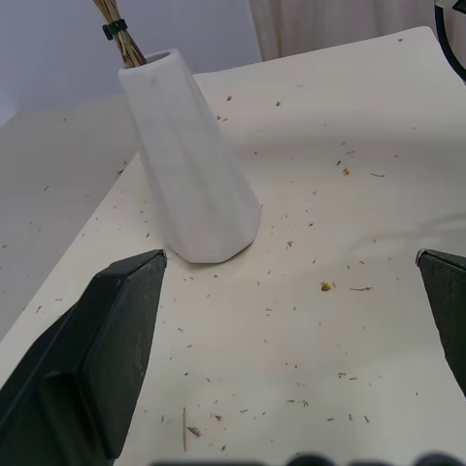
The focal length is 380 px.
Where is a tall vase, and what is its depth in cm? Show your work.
Position in the image: (210, 209)
Endpoints: (135, 68), (229, 257)
Span in the image = √((229 − 135)² + (257 − 68)²) = 211 px
Actual span ≈ 13.8 cm
Distance from the camera = focal length × actual span / span in the image = 380 × 13.8 / 211 = 24.9 cm
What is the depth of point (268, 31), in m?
1.050
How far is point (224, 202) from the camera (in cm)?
26.1
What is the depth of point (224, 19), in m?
0.929
